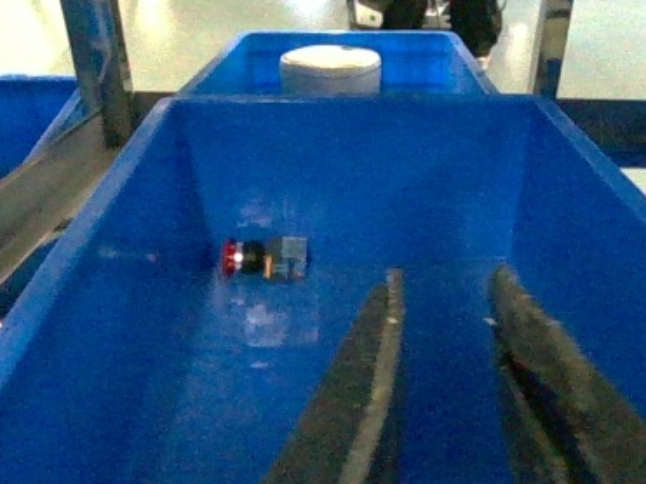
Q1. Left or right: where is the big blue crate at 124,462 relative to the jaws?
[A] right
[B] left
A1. B

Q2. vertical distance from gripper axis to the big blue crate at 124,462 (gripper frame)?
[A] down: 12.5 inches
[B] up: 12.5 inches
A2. A

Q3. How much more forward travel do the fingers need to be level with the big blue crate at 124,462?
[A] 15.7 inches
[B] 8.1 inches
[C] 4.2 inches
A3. B

